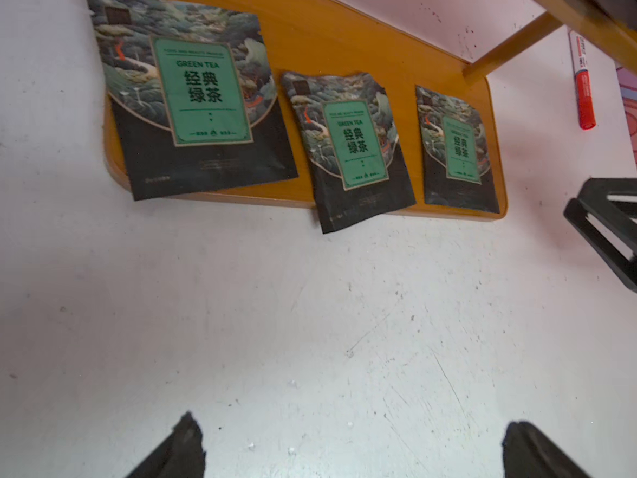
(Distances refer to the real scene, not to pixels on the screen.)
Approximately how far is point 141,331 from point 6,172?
77 mm

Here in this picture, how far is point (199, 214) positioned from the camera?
186mm

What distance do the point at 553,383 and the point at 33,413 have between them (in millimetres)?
358

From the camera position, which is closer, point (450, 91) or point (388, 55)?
point (388, 55)

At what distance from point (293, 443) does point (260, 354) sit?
4.6 centimetres

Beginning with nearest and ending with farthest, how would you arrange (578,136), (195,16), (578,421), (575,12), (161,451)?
(161,451), (575,12), (195,16), (578,421), (578,136)

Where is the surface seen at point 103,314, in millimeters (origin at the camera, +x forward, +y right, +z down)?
(159, -87, 29)

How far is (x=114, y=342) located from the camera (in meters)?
0.16

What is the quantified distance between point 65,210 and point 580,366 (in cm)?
42.1

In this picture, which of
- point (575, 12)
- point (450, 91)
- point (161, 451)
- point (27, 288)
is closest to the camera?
point (161, 451)

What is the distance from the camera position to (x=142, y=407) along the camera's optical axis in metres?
0.16

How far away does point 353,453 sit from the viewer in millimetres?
201

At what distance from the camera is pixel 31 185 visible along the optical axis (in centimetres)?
15.6

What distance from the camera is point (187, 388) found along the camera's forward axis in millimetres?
169

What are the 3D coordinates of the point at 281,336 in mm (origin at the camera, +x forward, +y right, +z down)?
(194, -18, 48)

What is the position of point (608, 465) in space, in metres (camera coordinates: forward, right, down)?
(0.327, 0.283, 0.207)

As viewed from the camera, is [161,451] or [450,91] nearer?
[161,451]

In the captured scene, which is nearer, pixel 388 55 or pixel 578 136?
pixel 388 55

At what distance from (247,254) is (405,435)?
142 millimetres

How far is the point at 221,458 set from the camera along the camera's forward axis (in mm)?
170

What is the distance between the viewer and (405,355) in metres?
0.23

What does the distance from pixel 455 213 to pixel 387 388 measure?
0.431 ft

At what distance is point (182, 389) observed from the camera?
0.551ft
